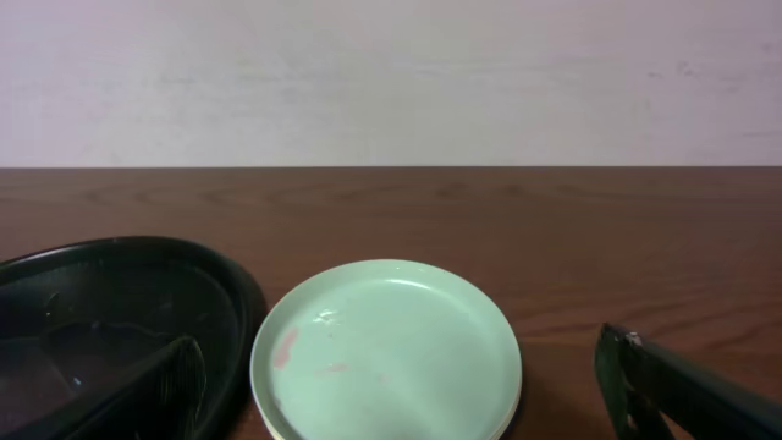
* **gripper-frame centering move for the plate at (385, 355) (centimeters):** left: 0.2; down: 14.4
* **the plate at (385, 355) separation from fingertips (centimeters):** 21.2
